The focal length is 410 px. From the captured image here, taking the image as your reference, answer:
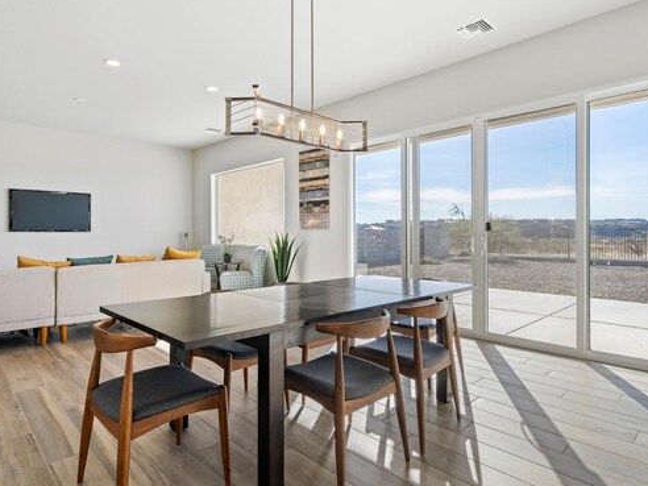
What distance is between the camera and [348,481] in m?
1.85

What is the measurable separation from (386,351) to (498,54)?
3190mm

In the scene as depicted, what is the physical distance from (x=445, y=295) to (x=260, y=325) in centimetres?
147

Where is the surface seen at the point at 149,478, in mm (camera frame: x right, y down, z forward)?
(-781, 1049, 1833)

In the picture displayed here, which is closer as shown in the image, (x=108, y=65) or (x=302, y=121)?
(x=302, y=121)

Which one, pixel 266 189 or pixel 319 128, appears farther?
pixel 266 189

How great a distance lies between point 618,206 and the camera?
3495 mm

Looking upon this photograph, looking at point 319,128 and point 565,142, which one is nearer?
point 319,128

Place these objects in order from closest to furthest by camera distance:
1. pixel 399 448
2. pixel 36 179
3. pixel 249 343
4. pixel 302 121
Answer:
pixel 249 343, pixel 399 448, pixel 302 121, pixel 36 179

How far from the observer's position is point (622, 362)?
344 cm

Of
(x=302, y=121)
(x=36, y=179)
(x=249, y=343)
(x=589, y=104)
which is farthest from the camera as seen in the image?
(x=36, y=179)

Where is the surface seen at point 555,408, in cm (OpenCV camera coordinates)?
(139, 100, 263)

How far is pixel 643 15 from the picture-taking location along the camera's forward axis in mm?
3238

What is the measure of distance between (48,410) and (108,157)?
588cm

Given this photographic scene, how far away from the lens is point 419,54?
4054mm

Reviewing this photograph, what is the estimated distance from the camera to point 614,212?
351 cm

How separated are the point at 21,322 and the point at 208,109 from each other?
3512 mm

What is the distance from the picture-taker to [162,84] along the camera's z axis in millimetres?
4736

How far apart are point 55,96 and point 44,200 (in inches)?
87.6

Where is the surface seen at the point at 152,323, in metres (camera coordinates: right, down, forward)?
(-0.73, 0.34, 1.73)

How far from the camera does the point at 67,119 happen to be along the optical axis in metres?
6.05

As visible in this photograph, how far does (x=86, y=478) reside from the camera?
1.80 meters

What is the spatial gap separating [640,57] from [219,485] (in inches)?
160
